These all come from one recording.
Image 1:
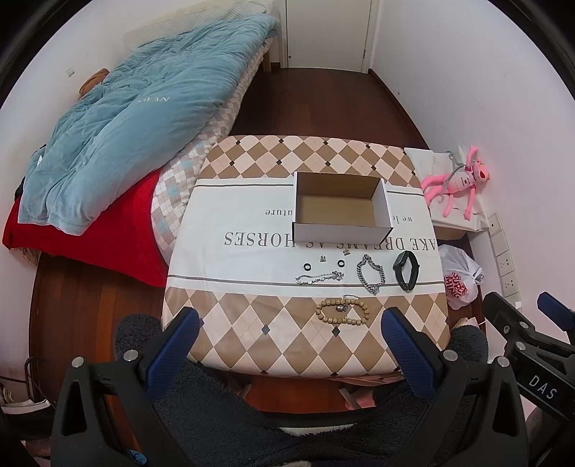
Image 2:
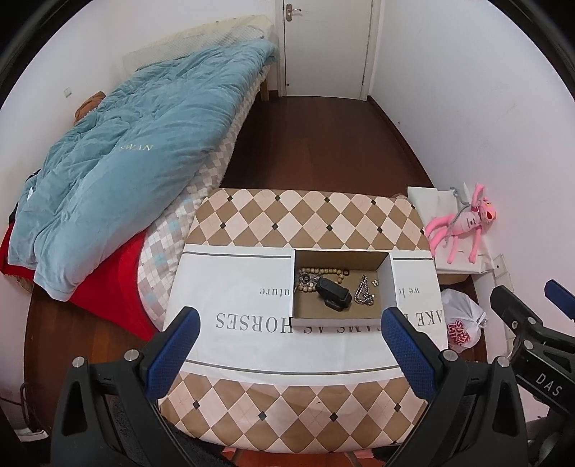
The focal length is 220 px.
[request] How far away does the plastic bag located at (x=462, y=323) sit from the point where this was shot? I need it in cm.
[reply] 59.5 centimeters
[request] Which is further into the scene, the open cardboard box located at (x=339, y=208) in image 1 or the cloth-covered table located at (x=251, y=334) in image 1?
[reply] the open cardboard box
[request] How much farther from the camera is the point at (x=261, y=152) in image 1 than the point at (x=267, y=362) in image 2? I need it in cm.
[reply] 19.8 centimeters
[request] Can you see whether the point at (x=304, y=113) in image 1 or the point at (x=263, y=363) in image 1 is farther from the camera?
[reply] the point at (x=304, y=113) in image 1
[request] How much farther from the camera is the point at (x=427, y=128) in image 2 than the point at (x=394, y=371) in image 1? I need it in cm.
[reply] 71.5 centimeters
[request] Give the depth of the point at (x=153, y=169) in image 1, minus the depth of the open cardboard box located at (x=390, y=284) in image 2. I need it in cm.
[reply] 8.8 centimeters
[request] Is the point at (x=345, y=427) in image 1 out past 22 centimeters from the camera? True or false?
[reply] true
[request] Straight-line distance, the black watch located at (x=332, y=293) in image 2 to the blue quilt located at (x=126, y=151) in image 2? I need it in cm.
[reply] 55.7 centimeters
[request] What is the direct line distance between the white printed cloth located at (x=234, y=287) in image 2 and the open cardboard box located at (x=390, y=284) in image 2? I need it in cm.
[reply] 29.1 centimeters
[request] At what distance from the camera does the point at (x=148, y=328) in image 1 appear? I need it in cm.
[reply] 33.0 centimeters
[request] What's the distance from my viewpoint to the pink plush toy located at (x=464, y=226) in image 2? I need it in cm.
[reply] 71.1 centimeters
